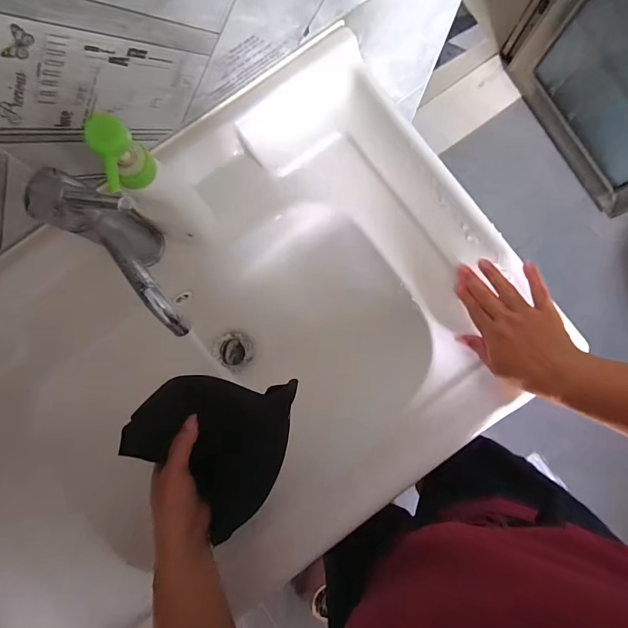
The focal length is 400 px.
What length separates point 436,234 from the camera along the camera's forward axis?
50.1cm

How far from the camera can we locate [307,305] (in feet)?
1.907

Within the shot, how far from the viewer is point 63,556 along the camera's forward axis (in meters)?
0.481

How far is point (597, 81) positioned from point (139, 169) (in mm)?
1331

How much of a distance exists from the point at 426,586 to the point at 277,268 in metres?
0.393

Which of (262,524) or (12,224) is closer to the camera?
(12,224)

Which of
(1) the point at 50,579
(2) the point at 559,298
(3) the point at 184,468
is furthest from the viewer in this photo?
(2) the point at 559,298

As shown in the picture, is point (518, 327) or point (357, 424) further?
point (357, 424)

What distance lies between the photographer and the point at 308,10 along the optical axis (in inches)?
16.90

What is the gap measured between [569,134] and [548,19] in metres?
0.335

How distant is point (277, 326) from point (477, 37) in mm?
1374

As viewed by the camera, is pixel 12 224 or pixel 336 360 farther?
pixel 336 360

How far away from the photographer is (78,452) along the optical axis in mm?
524

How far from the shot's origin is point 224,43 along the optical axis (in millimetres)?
397

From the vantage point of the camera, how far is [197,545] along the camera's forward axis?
0.392m

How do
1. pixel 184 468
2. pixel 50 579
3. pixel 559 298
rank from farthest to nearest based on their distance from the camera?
1. pixel 559 298
2. pixel 50 579
3. pixel 184 468

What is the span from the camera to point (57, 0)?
0.890 feet

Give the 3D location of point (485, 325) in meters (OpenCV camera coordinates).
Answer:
(0.191, 0.013, 0.451)

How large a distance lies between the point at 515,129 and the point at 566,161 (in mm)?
208

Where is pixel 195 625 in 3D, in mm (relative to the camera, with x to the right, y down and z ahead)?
(-110, 289, 370)

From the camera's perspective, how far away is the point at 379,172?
0.508 meters

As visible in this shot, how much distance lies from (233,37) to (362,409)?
1.545 ft

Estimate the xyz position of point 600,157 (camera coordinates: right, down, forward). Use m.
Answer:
(0.883, -0.483, 1.259)
